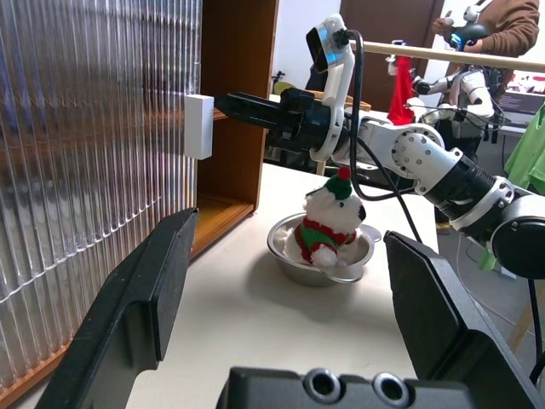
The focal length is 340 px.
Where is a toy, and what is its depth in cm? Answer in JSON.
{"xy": [335, 212], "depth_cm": 37.0}
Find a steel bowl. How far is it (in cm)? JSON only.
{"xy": [309, 276], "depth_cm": 37.1}
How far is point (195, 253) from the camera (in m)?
0.40
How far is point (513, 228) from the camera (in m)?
0.29
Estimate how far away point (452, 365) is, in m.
0.07
